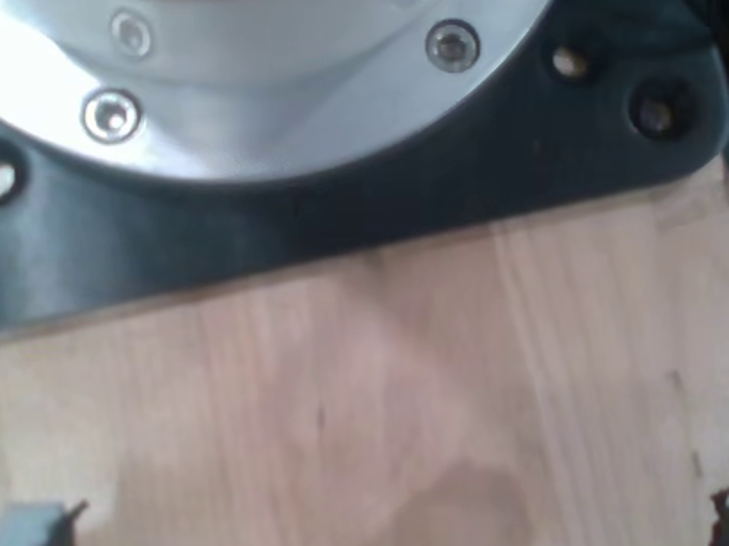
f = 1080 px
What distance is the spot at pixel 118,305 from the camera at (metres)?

0.178m

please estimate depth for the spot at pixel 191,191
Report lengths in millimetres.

164mm

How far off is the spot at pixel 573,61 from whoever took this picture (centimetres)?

16.7cm

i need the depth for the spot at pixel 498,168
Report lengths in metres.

0.173m

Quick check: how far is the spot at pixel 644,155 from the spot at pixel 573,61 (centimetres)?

2.5cm

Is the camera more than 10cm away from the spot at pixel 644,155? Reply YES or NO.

YES

